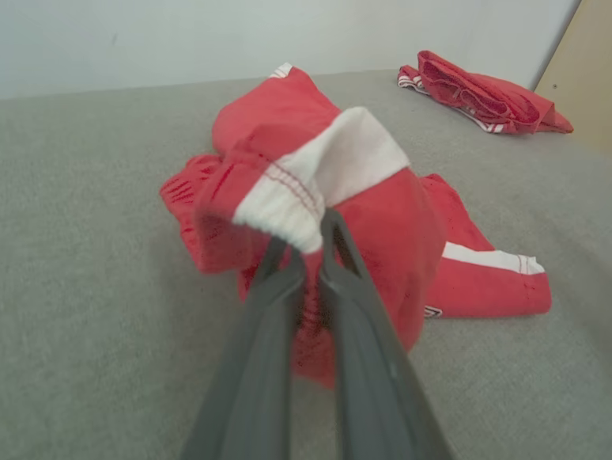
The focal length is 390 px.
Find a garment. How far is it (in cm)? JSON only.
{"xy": [494, 101], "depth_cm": 42.0}
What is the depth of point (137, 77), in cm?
53.7
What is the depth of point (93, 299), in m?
0.171
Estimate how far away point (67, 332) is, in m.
0.157
